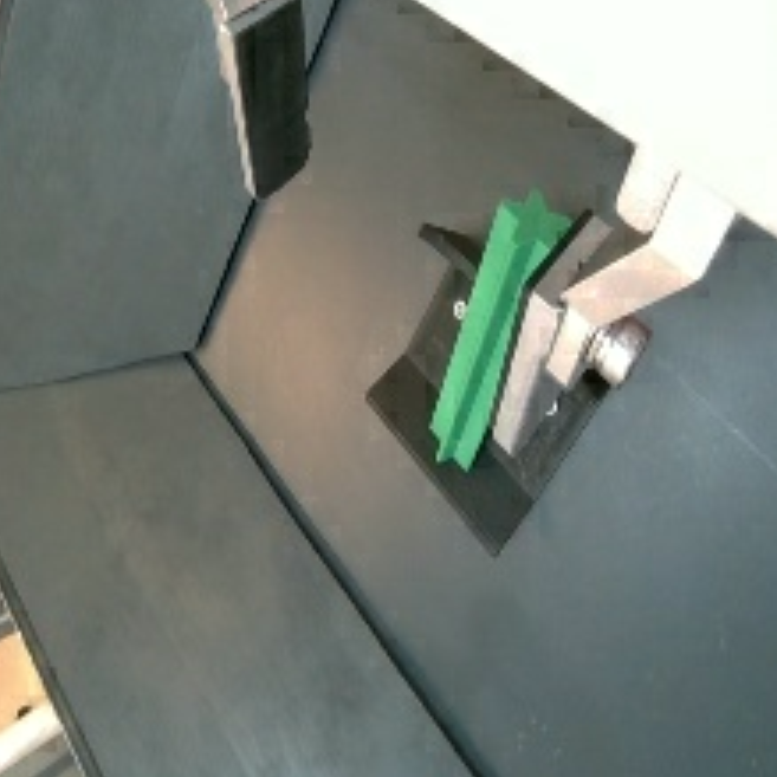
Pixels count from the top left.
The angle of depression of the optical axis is 61 degrees.
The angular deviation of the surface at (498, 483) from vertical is 38 degrees.
